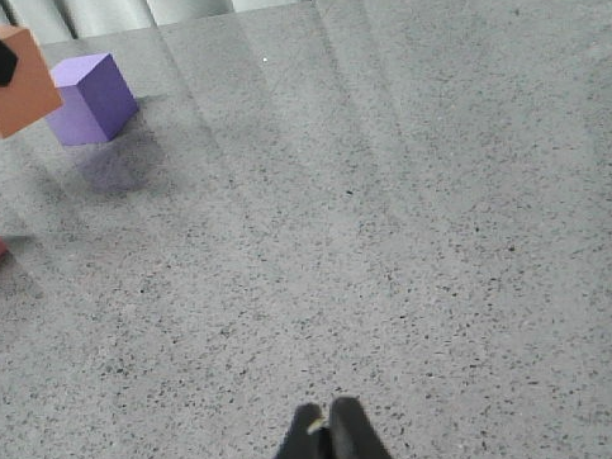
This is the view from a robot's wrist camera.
How far away from the viewer does the purple cube seen at (99, 102) sit?

Measured from the camera, the purple cube seen at (99, 102) is 57.7 centimeters away.

Not the length, the width: how wide is the purple cube seen at (99, 102)?

To grasp the purple cube seen at (99, 102), the gripper must open about 8.1 centimeters.

